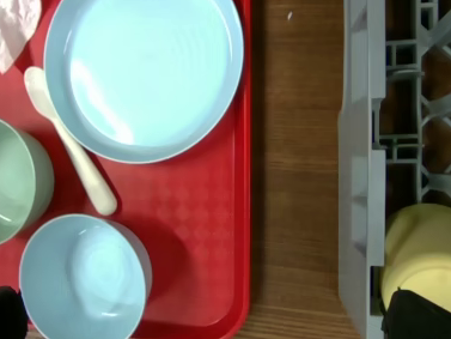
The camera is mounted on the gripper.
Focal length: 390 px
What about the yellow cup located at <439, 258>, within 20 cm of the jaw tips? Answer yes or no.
yes
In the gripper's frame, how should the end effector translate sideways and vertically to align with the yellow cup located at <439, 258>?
12.5 cm right, then 5.8 cm down
